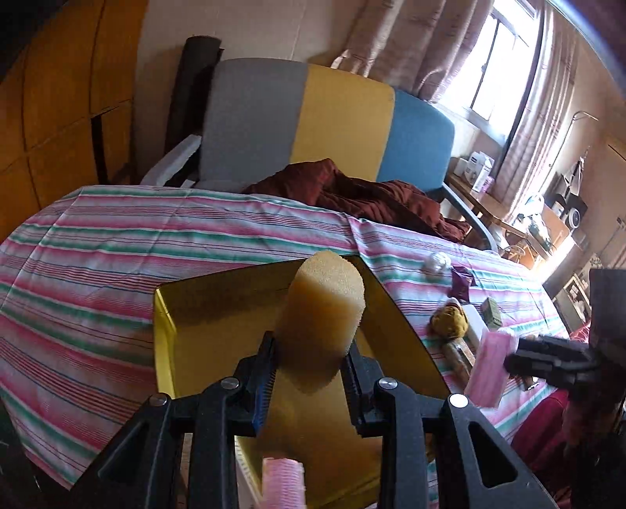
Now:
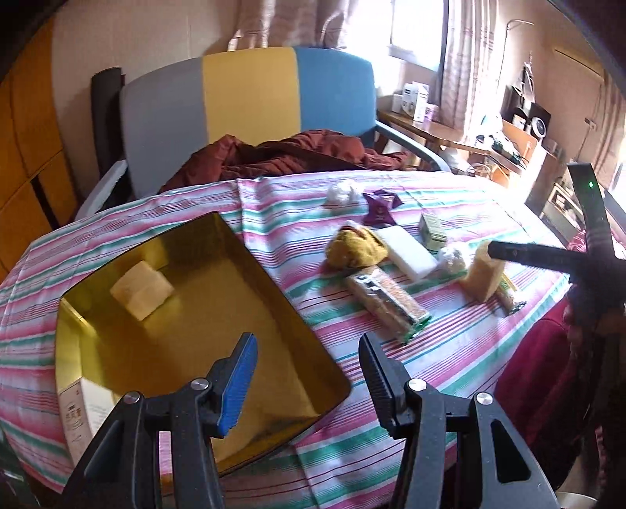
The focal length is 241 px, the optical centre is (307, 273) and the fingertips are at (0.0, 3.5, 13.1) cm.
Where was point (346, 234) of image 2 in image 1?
[454, 311]
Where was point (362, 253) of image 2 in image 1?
[460, 328]
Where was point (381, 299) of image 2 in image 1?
[466, 365]
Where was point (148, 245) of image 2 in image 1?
[285, 266]
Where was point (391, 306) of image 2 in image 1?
[472, 372]
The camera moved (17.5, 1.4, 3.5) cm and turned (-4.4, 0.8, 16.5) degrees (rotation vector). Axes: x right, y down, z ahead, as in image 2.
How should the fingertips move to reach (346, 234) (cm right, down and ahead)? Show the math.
In image 1: (454, 311)
Lens distortion: too large to triangulate
Depth by eye ~ 28.1 cm
Right of the camera = (x - centre x) * depth / focal length = (346 - 307) * 28.1 / 241 = 4.5 cm
Down from the camera = (y - centre y) * depth / focal length = (234 - 273) * 28.1 / 241 = -4.5 cm
From the fingertips = (right, down, depth) - fingertips = (4.5, -4.5, 28.1) - (0.0, 3.5, 13.1) = (4.5, -8.0, 15.0) cm
If I closed now, would that point be between the fingertips? no
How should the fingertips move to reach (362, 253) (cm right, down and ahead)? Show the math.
In image 1: (460, 328)
Lens distortion: too large to triangulate
Depth by eye ~ 27.8 cm
Right of the camera ~ 6.5 cm
Down from the camera ~ -2.4 cm
From the fingertips = (right, down, depth) - fingertips = (6.5, -2.4, 27.8) - (0.0, 3.5, 13.1) = (6.5, -5.9, 14.7) cm
If I closed now, would that point be between the fingertips? no
